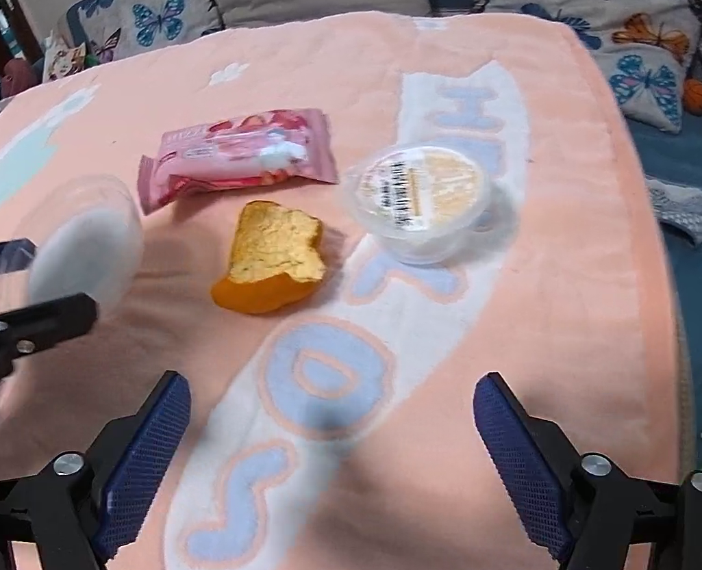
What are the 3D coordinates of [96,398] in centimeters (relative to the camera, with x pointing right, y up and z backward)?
(-12.7, -5.9, -17.9)

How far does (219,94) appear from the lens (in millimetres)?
340

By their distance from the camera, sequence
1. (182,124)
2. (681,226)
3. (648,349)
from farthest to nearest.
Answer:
1. (681,226)
2. (182,124)
3. (648,349)

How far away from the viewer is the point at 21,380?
19.0cm

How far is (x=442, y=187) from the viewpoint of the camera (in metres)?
0.187

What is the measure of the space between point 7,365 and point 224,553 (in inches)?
4.12

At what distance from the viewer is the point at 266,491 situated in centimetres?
14.8

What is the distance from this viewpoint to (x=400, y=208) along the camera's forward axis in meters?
0.189

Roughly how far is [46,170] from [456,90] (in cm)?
39.0

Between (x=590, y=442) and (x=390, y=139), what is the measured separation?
209mm

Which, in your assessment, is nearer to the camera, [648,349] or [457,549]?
[457,549]

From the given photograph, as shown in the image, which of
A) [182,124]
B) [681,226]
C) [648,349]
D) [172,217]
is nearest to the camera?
[648,349]

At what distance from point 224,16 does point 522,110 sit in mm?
1094

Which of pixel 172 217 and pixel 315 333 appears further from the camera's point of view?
pixel 172 217

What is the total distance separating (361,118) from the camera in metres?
0.278

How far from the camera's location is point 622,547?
2.01 inches

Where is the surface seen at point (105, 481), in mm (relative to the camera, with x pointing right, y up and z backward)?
(-48, -40, -67)

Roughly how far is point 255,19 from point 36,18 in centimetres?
133.5

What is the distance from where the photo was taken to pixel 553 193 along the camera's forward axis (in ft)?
0.696

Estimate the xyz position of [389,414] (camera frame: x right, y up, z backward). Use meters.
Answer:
(0.015, -0.051, -0.160)

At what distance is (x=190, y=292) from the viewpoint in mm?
210

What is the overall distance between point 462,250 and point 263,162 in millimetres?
120

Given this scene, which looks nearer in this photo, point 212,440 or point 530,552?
point 530,552
